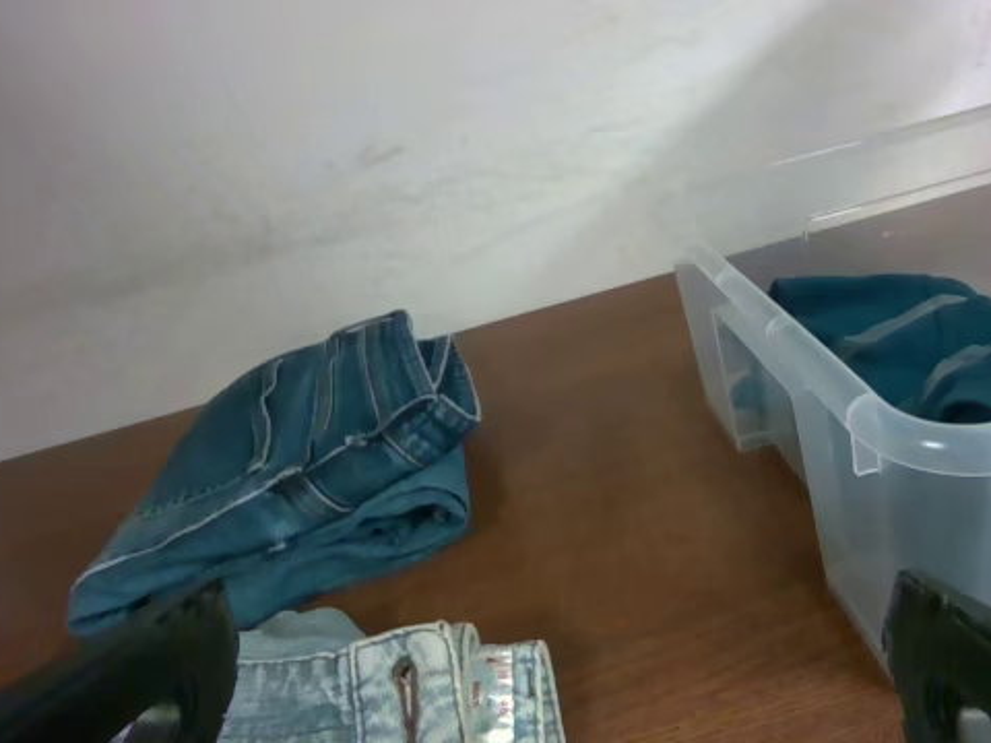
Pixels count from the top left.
Query: How far is the teal garment at (965, 360) from where the picture was taken? Use centimeters. Digits only.
Result: 28
Query: Left/right offset of the teal garment at (965, 360) with respect to the end effector? Use centimeters. Digits only. Count left as positive.
Result: -17
